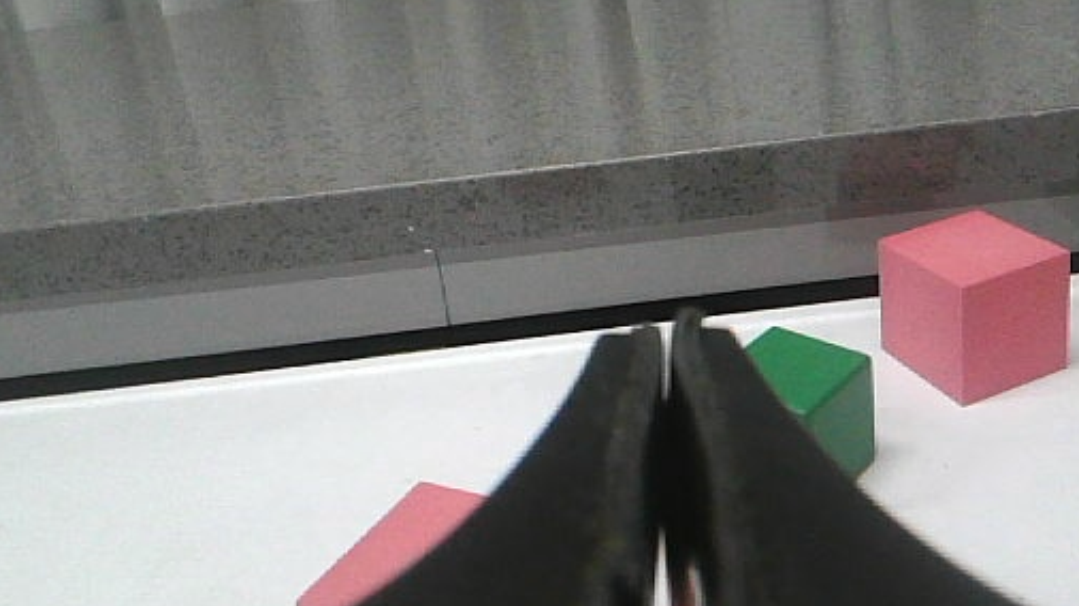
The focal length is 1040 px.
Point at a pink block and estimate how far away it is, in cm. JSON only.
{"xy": [971, 286], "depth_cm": 44.9}
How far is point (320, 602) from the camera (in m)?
0.309
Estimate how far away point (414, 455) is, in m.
0.477
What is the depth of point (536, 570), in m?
0.071
